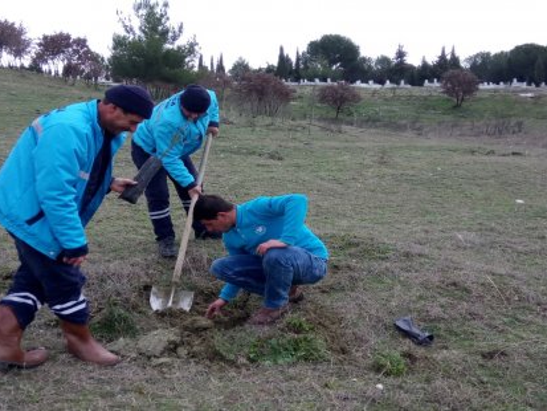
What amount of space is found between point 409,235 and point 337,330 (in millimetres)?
2772

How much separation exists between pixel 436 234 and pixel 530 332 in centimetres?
255

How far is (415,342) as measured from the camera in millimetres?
3949

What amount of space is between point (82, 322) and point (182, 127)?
2.05 m

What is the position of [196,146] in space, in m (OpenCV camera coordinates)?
(-0.62, -0.48, 5.43)

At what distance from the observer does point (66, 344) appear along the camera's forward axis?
3.60 metres

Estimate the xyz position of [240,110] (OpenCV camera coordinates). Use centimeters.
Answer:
(-118, -337, 2391)

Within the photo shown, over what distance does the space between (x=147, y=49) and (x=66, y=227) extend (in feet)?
82.7

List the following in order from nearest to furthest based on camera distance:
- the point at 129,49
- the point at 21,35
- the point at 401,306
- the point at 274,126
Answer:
the point at 401,306
the point at 274,126
the point at 129,49
the point at 21,35

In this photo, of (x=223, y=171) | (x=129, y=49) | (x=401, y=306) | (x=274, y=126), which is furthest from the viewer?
(x=129, y=49)

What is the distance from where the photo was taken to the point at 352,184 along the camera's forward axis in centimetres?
940

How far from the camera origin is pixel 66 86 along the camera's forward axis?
31.3 m

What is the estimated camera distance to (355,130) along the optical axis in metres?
20.2

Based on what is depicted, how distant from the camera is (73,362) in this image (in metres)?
3.40

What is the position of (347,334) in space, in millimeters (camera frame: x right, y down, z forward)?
(433, 756, 3958)

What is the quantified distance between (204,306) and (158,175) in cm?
138

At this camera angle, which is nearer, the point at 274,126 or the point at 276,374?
the point at 276,374

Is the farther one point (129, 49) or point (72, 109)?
point (129, 49)

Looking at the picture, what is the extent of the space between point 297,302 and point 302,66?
205 ft

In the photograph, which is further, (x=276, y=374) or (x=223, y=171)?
(x=223, y=171)

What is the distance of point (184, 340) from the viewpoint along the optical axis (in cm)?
378

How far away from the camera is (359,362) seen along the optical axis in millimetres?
3599

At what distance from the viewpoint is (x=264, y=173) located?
9884 millimetres
